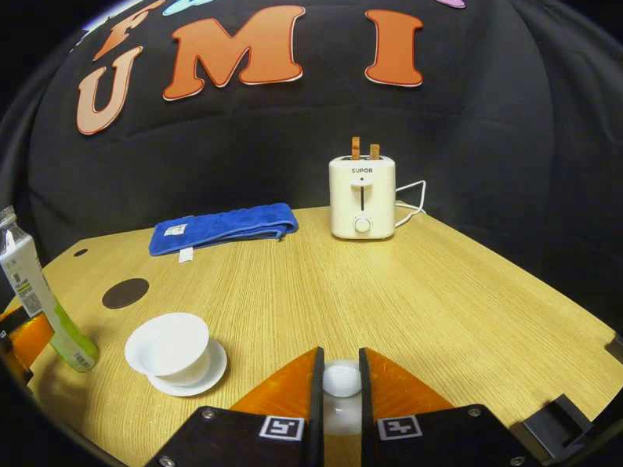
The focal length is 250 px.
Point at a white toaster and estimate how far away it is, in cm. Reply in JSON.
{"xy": [362, 178], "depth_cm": 42.6}
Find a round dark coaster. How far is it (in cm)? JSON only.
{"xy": [128, 289], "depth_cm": 30.0}
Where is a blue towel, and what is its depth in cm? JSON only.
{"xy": [264, 221], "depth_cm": 52.3}
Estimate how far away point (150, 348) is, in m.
0.148
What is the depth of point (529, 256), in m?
0.634
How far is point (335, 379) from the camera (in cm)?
11.7
